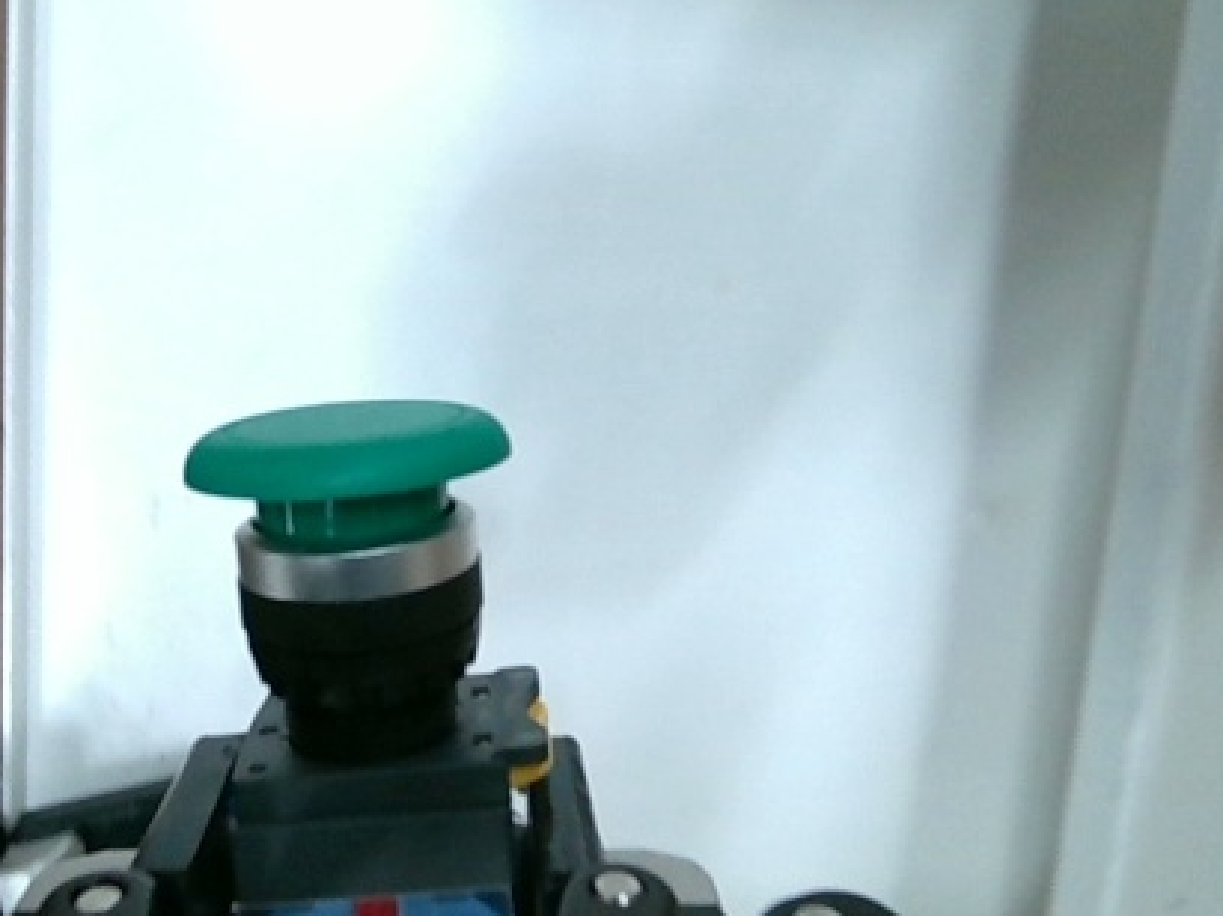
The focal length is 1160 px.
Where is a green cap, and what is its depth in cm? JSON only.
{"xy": [340, 477], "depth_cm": 13.2}
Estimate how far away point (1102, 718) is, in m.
0.222
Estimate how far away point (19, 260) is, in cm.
21.4
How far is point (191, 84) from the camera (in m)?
0.214
